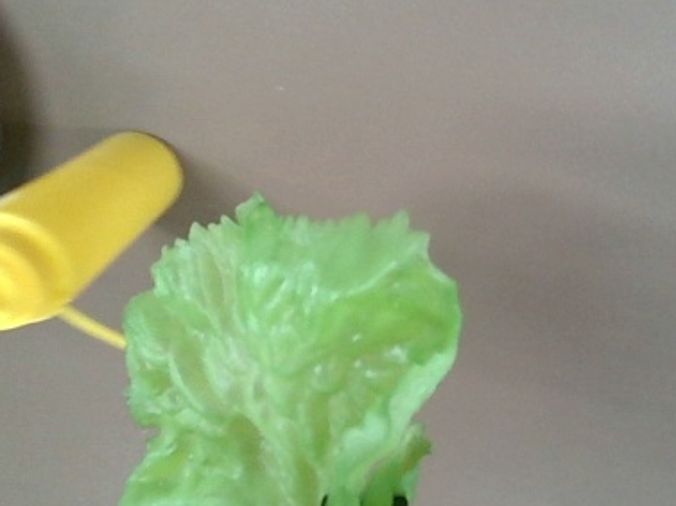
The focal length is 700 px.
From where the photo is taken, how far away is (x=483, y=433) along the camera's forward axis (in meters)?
0.442

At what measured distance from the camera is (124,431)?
1.569 ft

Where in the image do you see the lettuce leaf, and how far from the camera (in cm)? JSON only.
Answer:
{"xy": [286, 374], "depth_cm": 14.2}

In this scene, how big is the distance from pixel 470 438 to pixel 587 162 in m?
0.196

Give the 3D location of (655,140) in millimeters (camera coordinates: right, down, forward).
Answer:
(166, -59, 350)

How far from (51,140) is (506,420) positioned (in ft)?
1.034

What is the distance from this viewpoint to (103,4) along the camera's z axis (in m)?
0.362

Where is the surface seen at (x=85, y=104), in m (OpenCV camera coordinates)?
(-0.132, -0.078, 0.385)

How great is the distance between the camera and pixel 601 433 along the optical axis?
43.1cm

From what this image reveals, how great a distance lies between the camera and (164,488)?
15.9 centimetres

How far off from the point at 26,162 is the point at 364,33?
0.202 meters

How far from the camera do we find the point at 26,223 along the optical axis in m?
0.274

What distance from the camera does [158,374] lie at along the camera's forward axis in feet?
0.504

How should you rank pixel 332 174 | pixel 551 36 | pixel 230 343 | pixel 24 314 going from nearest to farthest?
pixel 230 343 → pixel 24 314 → pixel 551 36 → pixel 332 174

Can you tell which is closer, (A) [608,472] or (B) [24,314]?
(B) [24,314]

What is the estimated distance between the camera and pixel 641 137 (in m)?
0.351

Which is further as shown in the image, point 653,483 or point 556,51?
point 653,483

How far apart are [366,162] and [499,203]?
0.249 feet
